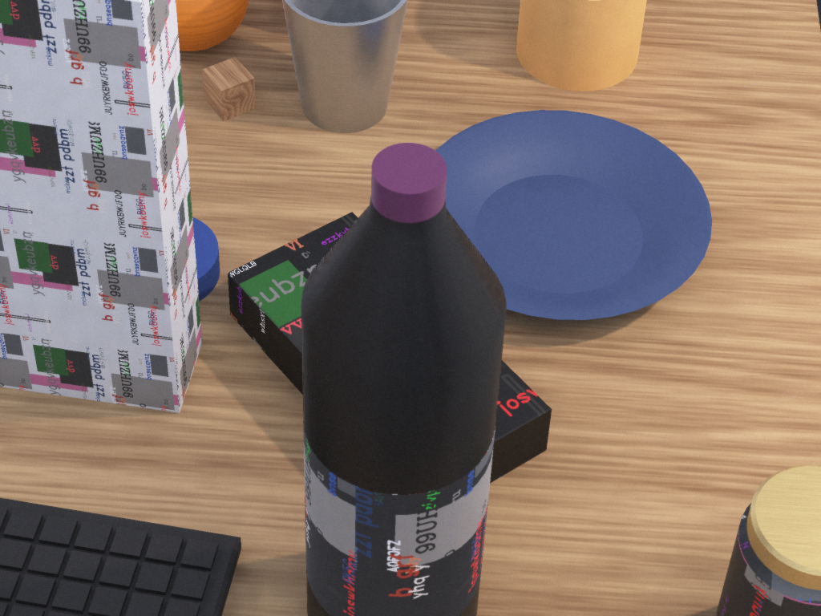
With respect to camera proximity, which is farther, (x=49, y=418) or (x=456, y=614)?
(x=49, y=418)

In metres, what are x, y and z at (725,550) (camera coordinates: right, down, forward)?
(0.169, 0.130, 1.006)

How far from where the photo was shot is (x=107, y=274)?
98.4 cm

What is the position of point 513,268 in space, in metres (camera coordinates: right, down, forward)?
(0.062, -0.024, 1.139)

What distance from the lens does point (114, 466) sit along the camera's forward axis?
1033 millimetres

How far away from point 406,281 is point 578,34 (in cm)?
50.6

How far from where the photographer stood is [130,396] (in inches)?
41.55

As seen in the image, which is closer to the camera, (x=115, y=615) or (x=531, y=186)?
(x=115, y=615)

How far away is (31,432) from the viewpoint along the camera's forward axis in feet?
3.435

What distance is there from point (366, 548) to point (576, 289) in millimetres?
315

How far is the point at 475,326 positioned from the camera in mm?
780

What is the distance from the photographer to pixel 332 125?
121.9 centimetres

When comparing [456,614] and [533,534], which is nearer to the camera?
[456,614]

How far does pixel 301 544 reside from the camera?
1001 mm

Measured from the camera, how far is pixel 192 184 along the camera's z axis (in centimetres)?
118.7

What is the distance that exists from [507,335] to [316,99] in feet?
0.705

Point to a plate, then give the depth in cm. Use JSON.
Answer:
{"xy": [576, 212], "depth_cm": 117.4}

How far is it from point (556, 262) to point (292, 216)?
0.167m
